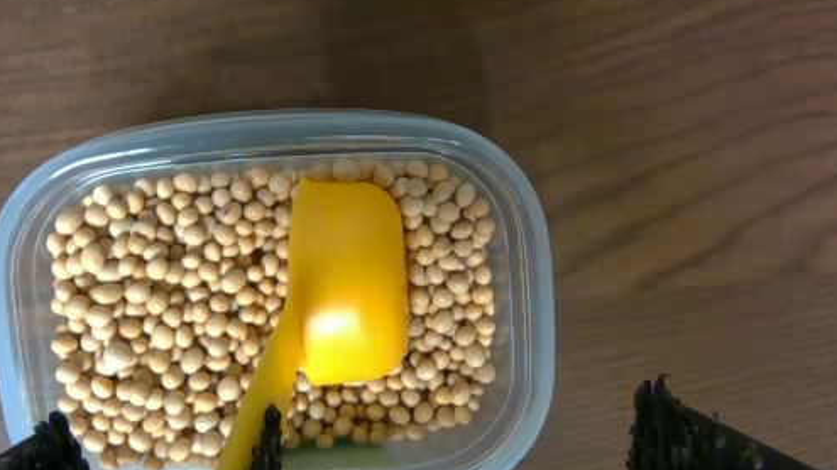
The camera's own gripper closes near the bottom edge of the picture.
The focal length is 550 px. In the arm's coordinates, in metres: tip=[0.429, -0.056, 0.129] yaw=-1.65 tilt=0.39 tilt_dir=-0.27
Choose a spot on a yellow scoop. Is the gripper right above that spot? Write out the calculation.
Yellow scoop: at (340, 330)
Spot straight below the gripper: (326, 375)
Gap right in the picture ≈ 0.004 m
Gap up in the picture ≈ 0.013 m
Picture right, in the arm's axes = (cos(yaw), sin(yaw)) = (cos(-1.65), sin(-1.65)) = (-0.079, -0.997)
Picture up, in the arm's axes = (-sin(yaw), cos(yaw)) = (0.997, -0.079)
Move = gap right × picture right + gap up × picture up = 0.004 × (-0.079, -0.997) + 0.013 × (0.997, -0.079) = (0.013, -0.005) m
Target = tip + move = (0.429, -0.056) + (0.013, -0.005) = (0.442, -0.061) m
Length of the move = √(0.013² + (-0.005)²) = 0.014 m
Lined up (within 0.02 m)? 0.014 < 0.02, so yes
